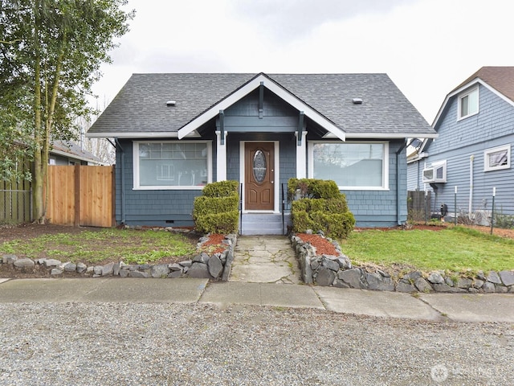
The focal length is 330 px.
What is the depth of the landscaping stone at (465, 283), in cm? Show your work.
Edge pixels: (457, 283), (471, 283)
Actual size ≈ 20.7 cm
Size in pixels = 471 - 457 = 14 px
Distance = focal length × actual size / size in pixels = 330 × 20.7 / 14 = 487.9 cm
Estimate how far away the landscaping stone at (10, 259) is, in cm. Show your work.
Edge pixels: (1, 258), (18, 258)
Actual size ≈ 25.7 cm
Size in pixels = 18 - 1 = 17 px
Distance = focal length × actual size / size in pixels = 330 × 25.7 / 17 = 498.9 cm
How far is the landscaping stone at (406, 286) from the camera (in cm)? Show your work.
Edge pixels: (395, 287), (416, 290)
Actual size ≈ 30.2 cm
Size in pixels = √((416 - 395)² + (290 - 287)²) = 21 px
Distance = focal length × actual size / size in pixels = 330 × 30.2 / 21 = 474.6 cm
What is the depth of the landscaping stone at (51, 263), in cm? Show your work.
Edge pixels: (43, 263), (62, 263)
Actual size ≈ 28.2 cm
Size in pixels = 62 - 43 = 19 px
Distance = focal length × actual size / size in pixels = 330 × 28.2 / 19 = 489.8 cm
